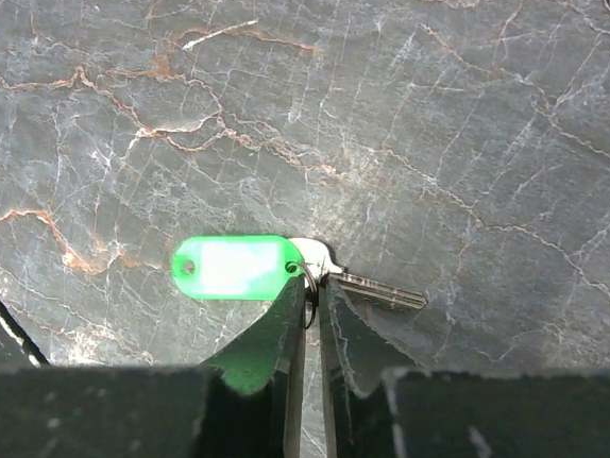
Hey, how wide's the green key? No need to be exact. 22mm
How far is the green key from where the picture was taken? No need to be exact. 161mm
